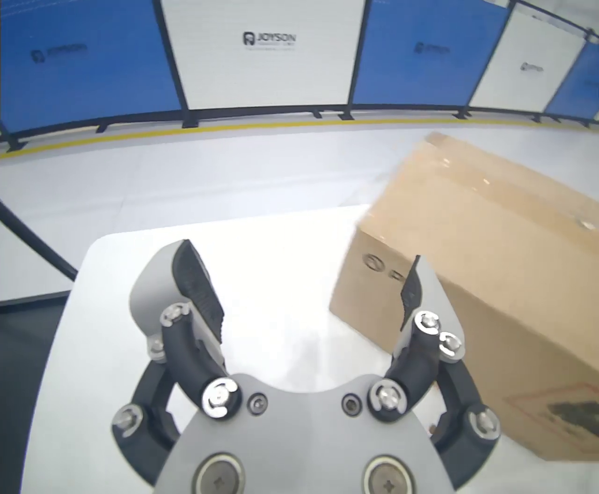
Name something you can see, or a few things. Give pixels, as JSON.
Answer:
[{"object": "red-framed label", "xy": [557, 407]}]

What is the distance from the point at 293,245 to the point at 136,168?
176.1cm

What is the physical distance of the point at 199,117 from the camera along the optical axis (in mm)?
1969

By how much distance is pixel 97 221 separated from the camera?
1222 millimetres

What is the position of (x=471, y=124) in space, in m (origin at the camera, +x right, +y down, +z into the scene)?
(1.919, -1.416, 2.467)

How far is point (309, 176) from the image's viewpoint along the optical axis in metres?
1.631

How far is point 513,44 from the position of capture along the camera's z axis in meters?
1.966

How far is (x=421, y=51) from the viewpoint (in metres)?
1.936

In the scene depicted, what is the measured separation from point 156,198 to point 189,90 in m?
1.067

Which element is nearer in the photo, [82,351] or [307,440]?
[307,440]

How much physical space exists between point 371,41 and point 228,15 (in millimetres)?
1163

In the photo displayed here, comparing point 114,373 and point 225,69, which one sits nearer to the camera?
point 114,373

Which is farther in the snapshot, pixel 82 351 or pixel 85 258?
pixel 85 258

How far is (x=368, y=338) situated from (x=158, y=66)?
232.6 centimetres

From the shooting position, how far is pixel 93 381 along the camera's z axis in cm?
23.3

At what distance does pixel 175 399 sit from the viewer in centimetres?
23.4

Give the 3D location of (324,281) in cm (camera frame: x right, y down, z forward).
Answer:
(2.8, 5.1, 33.5)

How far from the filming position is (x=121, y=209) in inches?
51.21
